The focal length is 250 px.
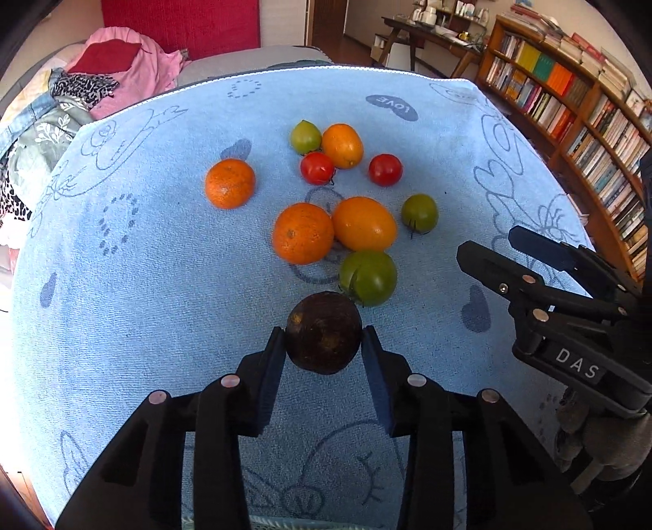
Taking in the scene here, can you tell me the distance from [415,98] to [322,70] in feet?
0.531

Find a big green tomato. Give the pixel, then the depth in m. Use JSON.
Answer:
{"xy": [368, 278], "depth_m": 0.140}

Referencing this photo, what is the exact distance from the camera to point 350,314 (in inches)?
4.68

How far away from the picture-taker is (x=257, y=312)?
151mm

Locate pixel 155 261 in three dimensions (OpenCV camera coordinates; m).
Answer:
(-0.123, -0.006, 0.154)

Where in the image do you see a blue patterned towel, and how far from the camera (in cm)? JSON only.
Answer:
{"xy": [163, 265], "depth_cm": 15.4}

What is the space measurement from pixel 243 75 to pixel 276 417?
0.456m

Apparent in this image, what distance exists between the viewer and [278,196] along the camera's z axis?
190mm

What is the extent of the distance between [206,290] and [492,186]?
0.297m

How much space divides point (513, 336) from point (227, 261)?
9.02 inches

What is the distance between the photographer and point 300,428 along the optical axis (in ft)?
0.408

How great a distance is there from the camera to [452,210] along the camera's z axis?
0.203m

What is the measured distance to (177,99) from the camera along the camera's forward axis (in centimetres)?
25.9

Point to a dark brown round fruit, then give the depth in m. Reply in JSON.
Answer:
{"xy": [323, 332], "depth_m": 0.112}

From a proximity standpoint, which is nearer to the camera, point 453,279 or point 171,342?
point 171,342

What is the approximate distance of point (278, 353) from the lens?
10.5 cm

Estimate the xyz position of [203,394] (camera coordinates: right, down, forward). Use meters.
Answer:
(-0.039, 0.040, 0.067)

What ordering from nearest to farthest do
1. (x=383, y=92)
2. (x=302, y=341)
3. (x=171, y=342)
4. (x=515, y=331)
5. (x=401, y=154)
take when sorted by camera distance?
1. (x=302, y=341)
2. (x=171, y=342)
3. (x=515, y=331)
4. (x=401, y=154)
5. (x=383, y=92)

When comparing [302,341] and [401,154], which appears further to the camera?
[401,154]

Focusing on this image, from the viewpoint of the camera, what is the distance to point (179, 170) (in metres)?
0.193
